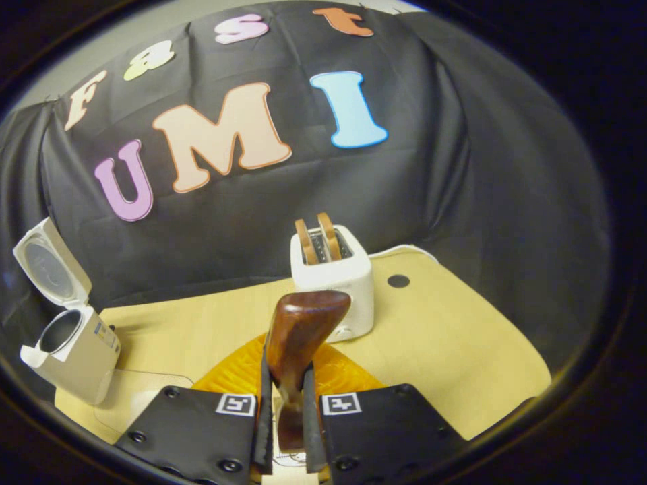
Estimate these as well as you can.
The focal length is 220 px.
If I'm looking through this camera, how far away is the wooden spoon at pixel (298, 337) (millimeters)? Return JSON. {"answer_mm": 79}
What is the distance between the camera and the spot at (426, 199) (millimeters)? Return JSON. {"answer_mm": 655}
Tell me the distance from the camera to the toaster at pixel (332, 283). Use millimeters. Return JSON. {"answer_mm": 312}
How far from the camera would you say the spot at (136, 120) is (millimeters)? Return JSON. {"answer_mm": 365}
